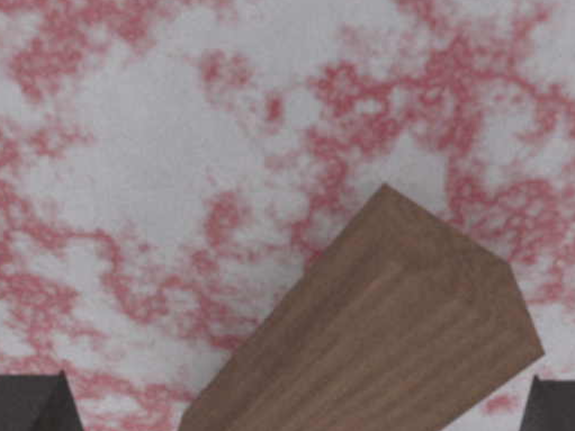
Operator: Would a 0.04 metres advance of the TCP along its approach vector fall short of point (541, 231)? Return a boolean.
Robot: False
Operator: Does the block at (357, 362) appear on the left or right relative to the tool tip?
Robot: right
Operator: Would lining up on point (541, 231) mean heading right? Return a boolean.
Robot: True
